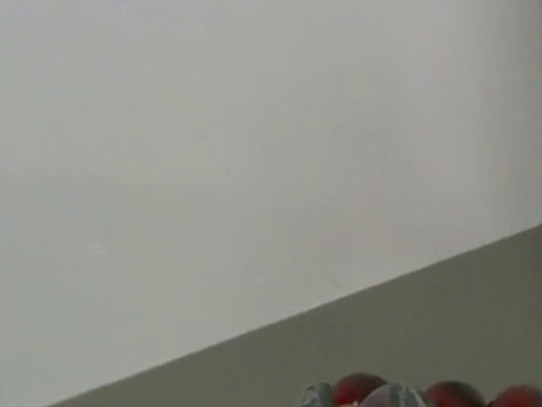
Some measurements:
The surface at (218, 290) is at a depth of 70cm.
The segment joining the surface at (188, 54) and the surface at (247, 0) has a length of 6cm.
Comparing the surface at (247, 0) with the surface at (296, 223), the object at greater depth is the surface at (296, 223).
Of the surface at (188, 54) and the surface at (169, 244), the one in front from the camera's view is the surface at (188, 54).
The distance of the surface at (65, 354) from the surface at (470, 277) is about 41cm.
The camera is separated from the surface at (470, 277) by 66cm.
The distance between the lens and the surface at (65, 354) is 75cm.
